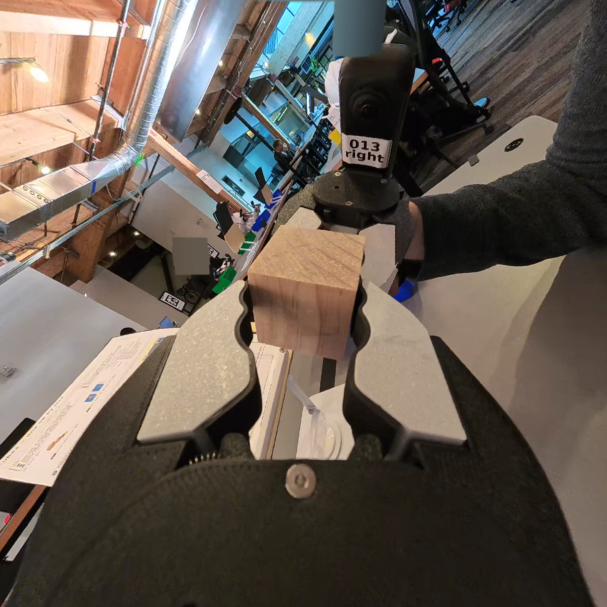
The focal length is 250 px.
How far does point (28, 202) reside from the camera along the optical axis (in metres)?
2.637

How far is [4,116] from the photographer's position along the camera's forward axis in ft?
8.738

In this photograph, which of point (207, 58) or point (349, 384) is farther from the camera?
point (207, 58)

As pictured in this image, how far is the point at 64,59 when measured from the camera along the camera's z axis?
285.9cm

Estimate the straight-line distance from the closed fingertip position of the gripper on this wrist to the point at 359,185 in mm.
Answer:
125

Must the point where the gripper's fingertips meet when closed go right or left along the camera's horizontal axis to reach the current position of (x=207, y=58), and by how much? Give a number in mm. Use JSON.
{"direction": "left", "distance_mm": 1274}

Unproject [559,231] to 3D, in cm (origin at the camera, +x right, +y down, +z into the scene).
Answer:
(28.5, -8.0, 28.3)

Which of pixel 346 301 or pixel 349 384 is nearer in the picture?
pixel 349 384

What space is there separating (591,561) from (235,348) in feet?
1.158

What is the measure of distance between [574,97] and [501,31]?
414.1cm

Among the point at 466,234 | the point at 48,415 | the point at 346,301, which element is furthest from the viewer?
the point at 48,415

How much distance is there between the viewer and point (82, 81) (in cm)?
324.0

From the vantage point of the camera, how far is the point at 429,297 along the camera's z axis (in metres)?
0.506

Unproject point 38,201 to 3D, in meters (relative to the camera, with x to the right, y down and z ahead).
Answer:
(-2.804, -1.076, 2.697)

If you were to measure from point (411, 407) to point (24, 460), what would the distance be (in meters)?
0.607

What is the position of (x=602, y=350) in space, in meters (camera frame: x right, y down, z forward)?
(0.326, 0.051, 0.277)

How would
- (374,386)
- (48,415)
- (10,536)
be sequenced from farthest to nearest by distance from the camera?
(10,536) > (48,415) > (374,386)

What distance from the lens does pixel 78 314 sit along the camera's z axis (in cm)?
389.9

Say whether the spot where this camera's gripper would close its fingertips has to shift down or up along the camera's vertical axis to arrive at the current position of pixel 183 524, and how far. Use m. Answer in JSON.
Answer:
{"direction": "down", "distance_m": 0.048}

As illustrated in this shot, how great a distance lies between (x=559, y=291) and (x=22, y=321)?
5183 millimetres

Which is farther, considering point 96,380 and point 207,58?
point 207,58

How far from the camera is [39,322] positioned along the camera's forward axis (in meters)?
3.554

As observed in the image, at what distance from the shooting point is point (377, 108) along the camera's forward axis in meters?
0.168

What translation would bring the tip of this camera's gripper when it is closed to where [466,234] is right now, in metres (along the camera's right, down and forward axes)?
(0.174, -0.063, 0.130)

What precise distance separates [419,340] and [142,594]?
0.086m

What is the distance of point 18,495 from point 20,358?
325.9 centimetres

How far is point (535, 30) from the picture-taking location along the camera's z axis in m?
2.247
